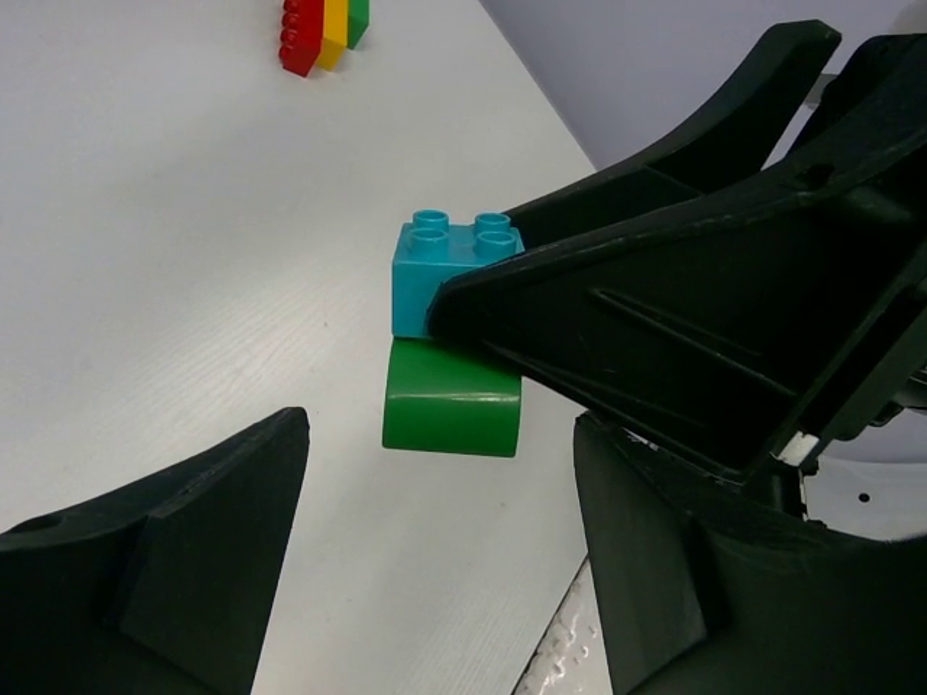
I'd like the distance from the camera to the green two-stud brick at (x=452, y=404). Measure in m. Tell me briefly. The depth of the green two-stud brick at (x=452, y=404) is 0.127 m.
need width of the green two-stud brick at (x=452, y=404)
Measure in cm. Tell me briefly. To fit around the green two-stud brick at (x=452, y=404), the fingers should spread 3.0 cm.
